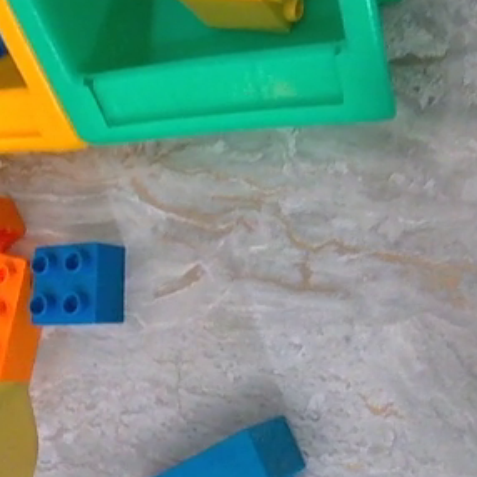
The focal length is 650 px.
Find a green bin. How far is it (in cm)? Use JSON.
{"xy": [139, 70], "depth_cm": 22.9}
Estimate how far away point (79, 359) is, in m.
0.27
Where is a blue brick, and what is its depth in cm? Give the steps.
Position in the image: (80, 279)
Endpoints: (34, 284), (124, 284)
Size in the image = 124 - 34 = 90 px
Physical size ≈ 3.6 cm
Distance from the camera = focal length × physical size / size in the image = 650 × 3.6 / 90 = 26.0 cm
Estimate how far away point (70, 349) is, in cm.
27.1
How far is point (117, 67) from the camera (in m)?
0.26
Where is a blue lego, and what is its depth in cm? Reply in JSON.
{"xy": [242, 474], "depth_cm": 20.0}
